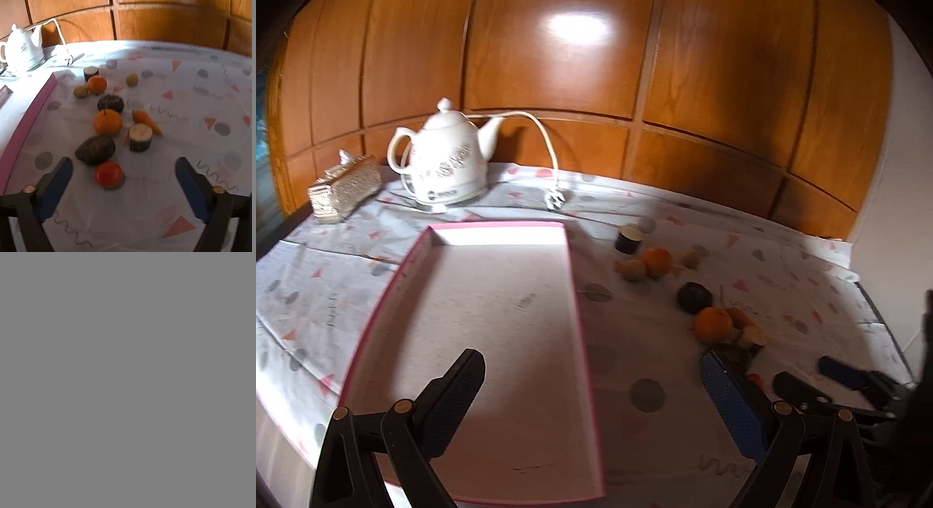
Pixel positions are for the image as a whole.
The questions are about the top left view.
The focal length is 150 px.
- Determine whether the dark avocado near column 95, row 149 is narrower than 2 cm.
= No
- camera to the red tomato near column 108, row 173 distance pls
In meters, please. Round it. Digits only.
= 0.15
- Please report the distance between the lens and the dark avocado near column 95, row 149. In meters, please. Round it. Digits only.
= 0.17
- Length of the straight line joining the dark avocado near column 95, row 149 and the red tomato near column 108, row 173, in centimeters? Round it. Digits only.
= 3
